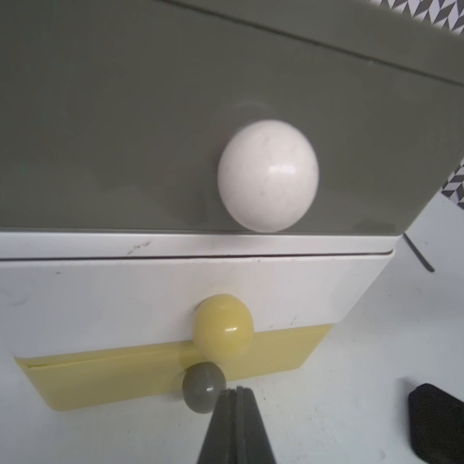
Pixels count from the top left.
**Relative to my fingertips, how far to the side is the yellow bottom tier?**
8.7 centimetres to the left

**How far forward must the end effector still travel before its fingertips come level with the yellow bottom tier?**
4.0 centimetres

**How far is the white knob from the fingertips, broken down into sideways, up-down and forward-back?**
1.2 centimetres to the right, 7.3 centimetres up, 1.2 centimetres forward

